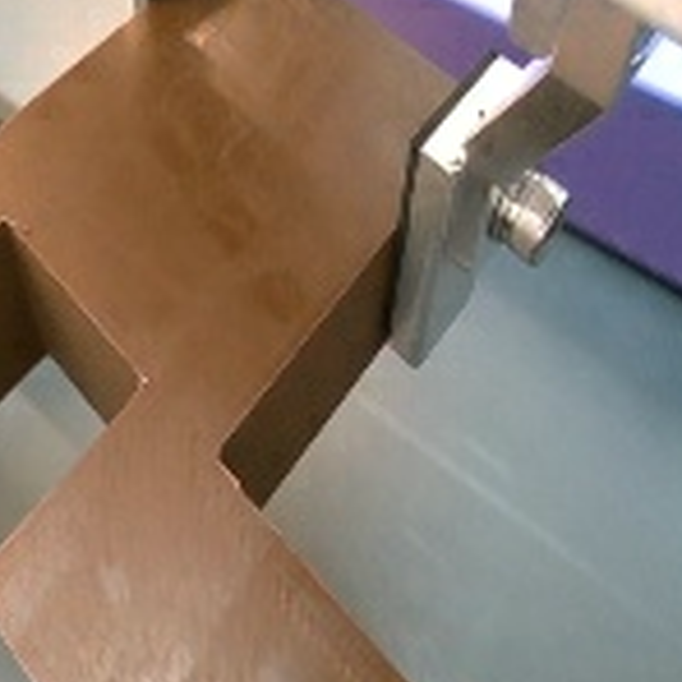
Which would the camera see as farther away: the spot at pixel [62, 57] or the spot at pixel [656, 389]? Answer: The spot at pixel [62, 57].
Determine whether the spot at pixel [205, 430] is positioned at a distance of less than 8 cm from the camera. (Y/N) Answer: N.
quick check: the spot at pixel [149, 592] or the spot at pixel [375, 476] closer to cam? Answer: The spot at pixel [149, 592].
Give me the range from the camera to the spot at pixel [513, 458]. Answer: About 23.0 cm.
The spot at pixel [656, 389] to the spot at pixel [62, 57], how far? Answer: About 26.5 cm.
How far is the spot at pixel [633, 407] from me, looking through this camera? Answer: About 24.2 cm.
